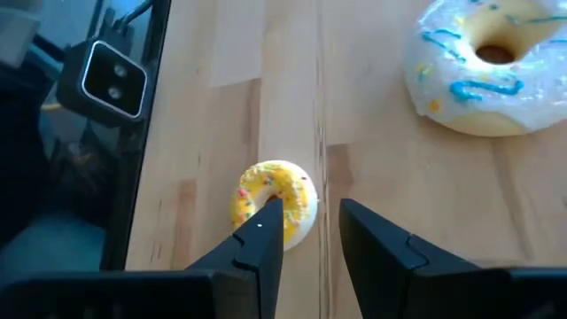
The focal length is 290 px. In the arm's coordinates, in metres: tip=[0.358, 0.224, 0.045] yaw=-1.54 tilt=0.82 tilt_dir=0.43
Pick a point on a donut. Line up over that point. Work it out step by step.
Donut: pixel (275, 180)
Where the gripper would land: (346, 228)
Error right in the image ≈ -0.032 m
Error up in the image ≈ 0.025 m
Image right, in the arm's axes = (cos(yaw), sin(yaw)) = (cos(-1.54), sin(-1.54)) = (0.031, -1.000)
Image up, in the arm's axes = (-sin(yaw), cos(yaw)) = (1.000, 0.031)
Move = error right · image right + error up · image up = -0.032 · (0.031, -1.000) + 0.025 · (1.000, 0.031) = (0.024, 0.033) m
New position = tip + move = (0.358, 0.224) + (0.024, 0.033) = (0.382, 0.257) m
Distance to move = √(0.024² + 0.033²) = 0.041 m
Lined up before the move (within 0.02 m)? 0.041 ≥ 0.02, so no
